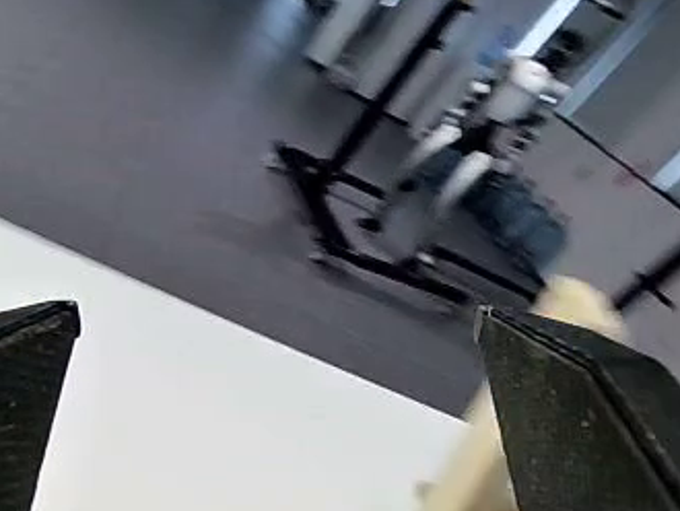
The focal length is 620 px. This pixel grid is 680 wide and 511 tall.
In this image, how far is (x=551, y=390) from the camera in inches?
3.16

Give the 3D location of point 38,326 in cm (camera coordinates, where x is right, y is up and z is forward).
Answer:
(-4.2, -1.0, 8.3)

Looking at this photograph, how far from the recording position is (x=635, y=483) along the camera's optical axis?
0.211 ft

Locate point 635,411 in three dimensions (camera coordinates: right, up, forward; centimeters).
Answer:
(3.1, -1.6, 6.8)

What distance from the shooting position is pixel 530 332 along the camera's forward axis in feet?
0.281

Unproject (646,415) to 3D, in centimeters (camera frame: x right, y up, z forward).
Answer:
(3.2, -1.7, 6.7)

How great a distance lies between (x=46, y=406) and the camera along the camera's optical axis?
3.44 inches

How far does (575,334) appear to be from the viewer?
8.3 cm

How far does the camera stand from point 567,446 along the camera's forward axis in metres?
0.076

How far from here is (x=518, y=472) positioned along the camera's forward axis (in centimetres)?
9.0

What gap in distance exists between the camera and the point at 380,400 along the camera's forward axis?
1.878ft

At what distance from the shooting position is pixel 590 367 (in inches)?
2.93
